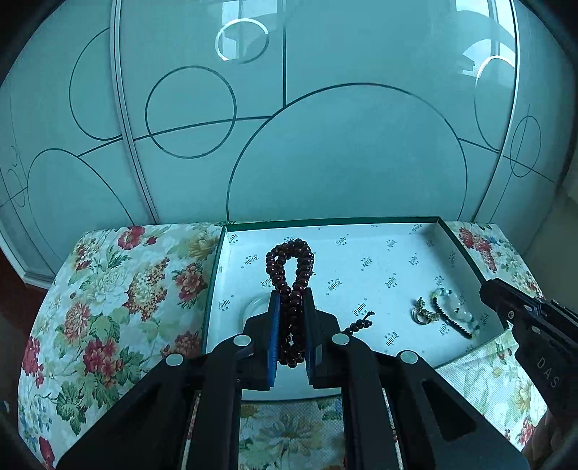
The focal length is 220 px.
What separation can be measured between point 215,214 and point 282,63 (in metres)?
0.275

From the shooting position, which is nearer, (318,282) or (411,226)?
(318,282)

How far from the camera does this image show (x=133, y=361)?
167 mm

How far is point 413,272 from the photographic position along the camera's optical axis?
263 millimetres

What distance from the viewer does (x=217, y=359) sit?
6.1 centimetres

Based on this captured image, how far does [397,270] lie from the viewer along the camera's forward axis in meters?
0.266

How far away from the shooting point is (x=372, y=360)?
0.061m

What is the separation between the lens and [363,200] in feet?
1.222

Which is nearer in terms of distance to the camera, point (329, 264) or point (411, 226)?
point (329, 264)

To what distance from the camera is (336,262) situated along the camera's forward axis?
279 millimetres

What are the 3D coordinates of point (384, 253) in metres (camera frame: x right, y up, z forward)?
(0.128, -0.016, 0.288)

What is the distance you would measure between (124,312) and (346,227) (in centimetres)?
31.7

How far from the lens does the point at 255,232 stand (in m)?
0.290

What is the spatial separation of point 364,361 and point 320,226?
0.240m

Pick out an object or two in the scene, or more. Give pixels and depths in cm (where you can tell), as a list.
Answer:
- green bracelet (455,310)
- open white-lined box (361,260): 28.0 cm
- dark red bead string (293,267)

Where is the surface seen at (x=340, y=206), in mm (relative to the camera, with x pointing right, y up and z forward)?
(86, 63, 380)

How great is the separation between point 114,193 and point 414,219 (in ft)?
1.797
